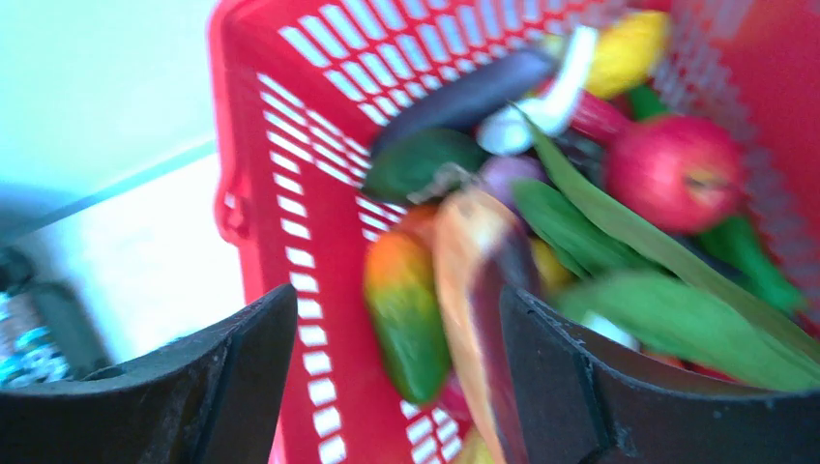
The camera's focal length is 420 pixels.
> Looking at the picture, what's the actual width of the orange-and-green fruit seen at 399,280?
1.8 in
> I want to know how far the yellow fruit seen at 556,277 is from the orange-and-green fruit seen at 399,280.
4.0 in
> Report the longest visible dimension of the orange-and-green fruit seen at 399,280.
4.6 in
